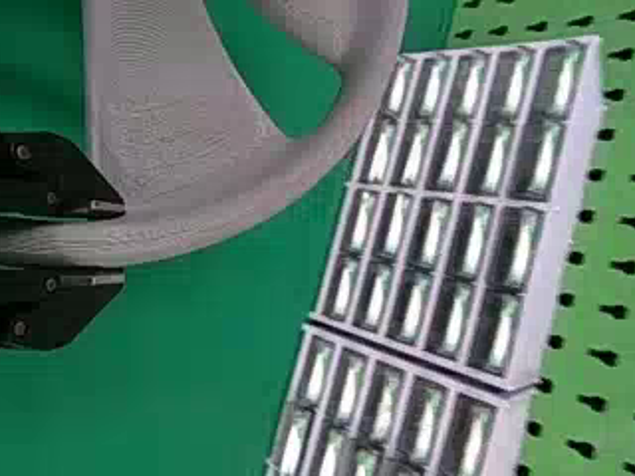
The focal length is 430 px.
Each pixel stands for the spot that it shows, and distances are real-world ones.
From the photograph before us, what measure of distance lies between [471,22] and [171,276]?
22.33 inches

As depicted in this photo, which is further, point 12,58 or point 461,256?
point 461,256

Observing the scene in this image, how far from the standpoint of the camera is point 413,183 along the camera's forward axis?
465 mm

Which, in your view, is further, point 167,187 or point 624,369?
point 624,369

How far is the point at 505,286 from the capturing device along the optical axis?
0.389m

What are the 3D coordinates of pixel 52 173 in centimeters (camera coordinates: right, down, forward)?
(-7.2, -1.8, 11.3)

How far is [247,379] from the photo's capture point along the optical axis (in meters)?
0.437

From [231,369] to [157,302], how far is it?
0.118 meters

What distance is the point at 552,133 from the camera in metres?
0.391

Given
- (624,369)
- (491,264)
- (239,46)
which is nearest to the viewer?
(239,46)

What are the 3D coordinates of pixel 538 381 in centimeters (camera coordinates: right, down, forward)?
(24.9, 16.3, 49.2)

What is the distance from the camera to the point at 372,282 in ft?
1.528

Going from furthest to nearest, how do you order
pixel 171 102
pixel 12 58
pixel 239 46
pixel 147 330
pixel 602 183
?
1. pixel 602 183
2. pixel 239 46
3. pixel 147 330
4. pixel 12 58
5. pixel 171 102

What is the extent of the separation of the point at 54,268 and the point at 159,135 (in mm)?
62

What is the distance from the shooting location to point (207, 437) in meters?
0.406

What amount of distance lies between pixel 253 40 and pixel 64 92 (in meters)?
0.173

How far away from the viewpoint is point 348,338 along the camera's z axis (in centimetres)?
47.2

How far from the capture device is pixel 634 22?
1.699ft

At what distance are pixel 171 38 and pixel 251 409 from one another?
1.285 feet

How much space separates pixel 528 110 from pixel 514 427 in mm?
307

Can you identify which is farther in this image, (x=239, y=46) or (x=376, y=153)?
(x=376, y=153)

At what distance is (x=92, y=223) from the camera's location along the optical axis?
0.126 metres

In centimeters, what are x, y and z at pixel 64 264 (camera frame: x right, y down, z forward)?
(-7.4, 0.8, 12.1)
